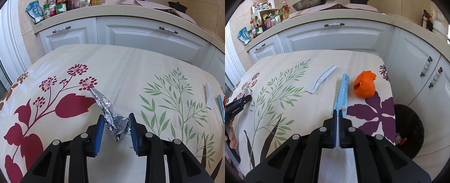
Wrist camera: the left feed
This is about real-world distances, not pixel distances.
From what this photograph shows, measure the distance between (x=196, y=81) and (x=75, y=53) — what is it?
40.9 cm

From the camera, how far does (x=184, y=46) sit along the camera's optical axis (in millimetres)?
439

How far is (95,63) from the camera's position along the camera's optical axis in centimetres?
24.6

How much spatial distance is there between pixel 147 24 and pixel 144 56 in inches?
10.79

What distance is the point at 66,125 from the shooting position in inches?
5.04

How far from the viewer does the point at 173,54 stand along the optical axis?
1.616 ft

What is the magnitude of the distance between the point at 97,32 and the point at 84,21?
10.2cm

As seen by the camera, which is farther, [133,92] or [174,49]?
[174,49]

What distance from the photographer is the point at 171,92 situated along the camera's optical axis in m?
0.169

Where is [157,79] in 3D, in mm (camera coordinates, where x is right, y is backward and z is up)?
(102, -199, 29)

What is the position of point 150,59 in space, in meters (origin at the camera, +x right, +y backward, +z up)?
(0.113, -0.261, 0.095)

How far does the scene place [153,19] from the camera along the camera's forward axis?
1.144 ft

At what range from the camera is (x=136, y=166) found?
0.288ft

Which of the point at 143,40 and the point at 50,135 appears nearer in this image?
the point at 50,135

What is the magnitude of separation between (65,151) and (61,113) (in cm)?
9.5

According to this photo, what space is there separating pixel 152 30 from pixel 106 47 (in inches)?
11.78

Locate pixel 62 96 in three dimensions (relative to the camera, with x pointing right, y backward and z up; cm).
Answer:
(-9.8, -16.9, -0.9)

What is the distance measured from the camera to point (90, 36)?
0.453 metres

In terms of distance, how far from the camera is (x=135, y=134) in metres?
0.078

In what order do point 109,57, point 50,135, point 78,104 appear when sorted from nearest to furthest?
1. point 50,135
2. point 78,104
3. point 109,57

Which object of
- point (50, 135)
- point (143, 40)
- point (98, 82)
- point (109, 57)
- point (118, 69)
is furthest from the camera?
point (143, 40)

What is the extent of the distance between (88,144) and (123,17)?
0.518 meters

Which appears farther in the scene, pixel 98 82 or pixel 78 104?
pixel 98 82
